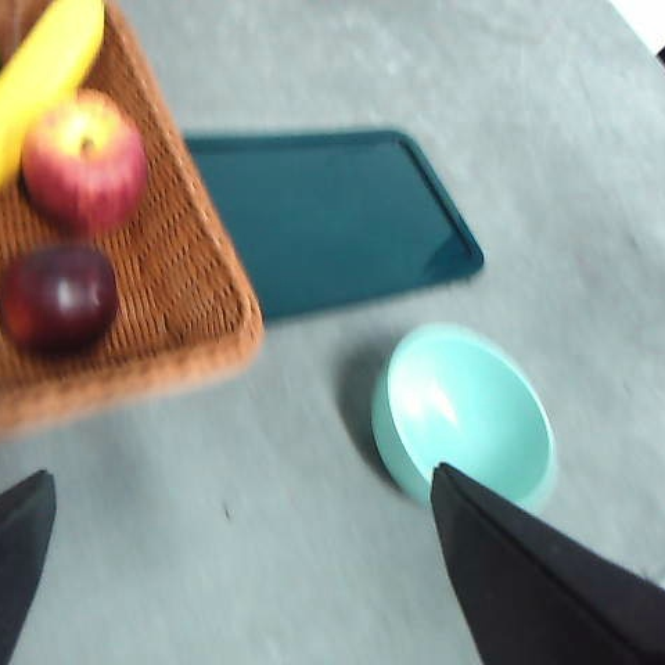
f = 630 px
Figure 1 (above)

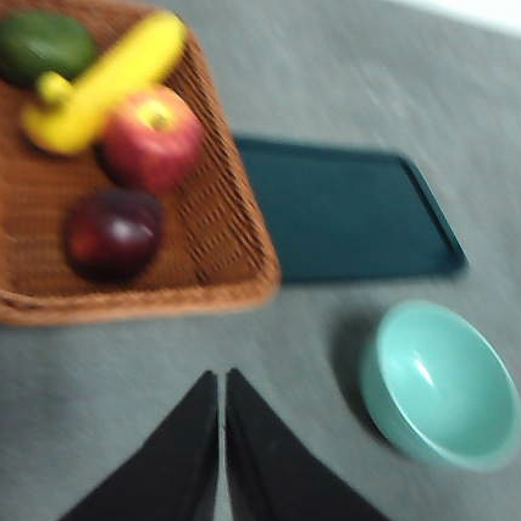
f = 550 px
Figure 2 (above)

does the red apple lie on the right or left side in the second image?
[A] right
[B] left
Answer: B
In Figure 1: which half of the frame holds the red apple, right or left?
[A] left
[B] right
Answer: A
